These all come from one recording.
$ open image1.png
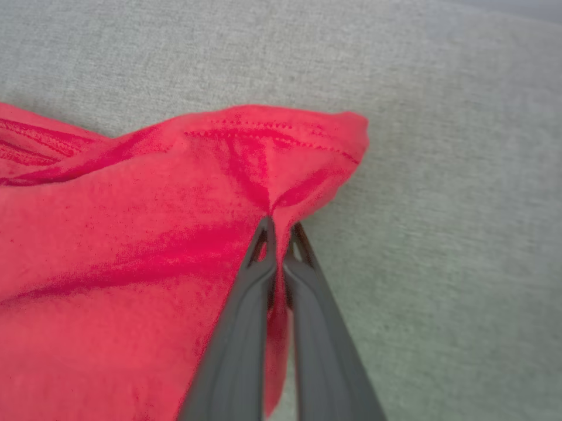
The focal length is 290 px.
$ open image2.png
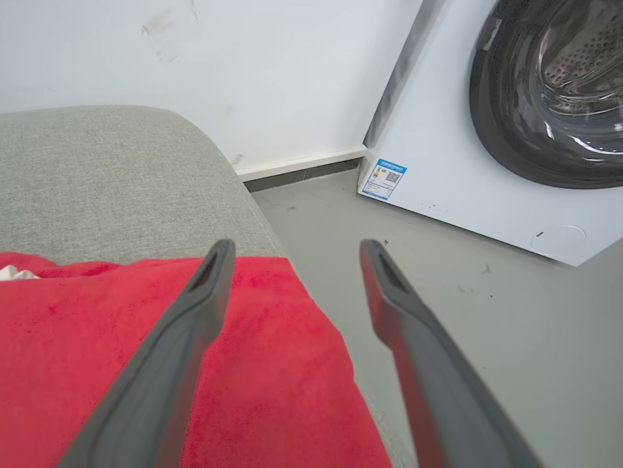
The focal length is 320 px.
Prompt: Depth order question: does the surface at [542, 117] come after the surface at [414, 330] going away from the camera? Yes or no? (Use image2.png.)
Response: yes

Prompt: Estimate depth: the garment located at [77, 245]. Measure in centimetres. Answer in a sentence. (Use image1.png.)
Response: That's 13.5cm.

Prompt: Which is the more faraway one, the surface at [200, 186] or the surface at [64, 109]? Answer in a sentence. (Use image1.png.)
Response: The surface at [64, 109] is the more distant one.

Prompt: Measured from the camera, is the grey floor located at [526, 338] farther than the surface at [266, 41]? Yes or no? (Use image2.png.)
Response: yes

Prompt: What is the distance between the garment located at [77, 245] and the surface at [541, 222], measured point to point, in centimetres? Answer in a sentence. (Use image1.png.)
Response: It's about 21.6cm.

